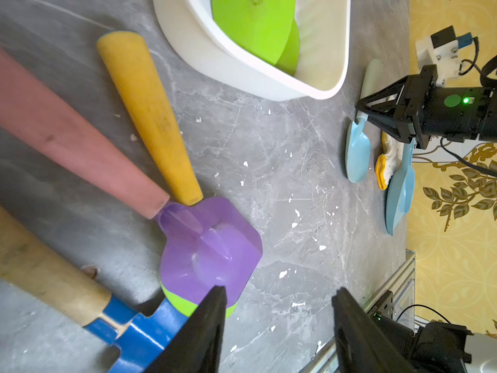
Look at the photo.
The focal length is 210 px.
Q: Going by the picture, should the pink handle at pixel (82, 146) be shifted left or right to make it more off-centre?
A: left
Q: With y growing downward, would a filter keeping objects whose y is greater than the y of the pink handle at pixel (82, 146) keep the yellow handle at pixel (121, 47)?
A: no
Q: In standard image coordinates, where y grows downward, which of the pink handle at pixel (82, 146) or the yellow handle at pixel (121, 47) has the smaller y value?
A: the yellow handle
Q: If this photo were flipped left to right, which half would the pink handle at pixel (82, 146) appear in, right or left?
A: right
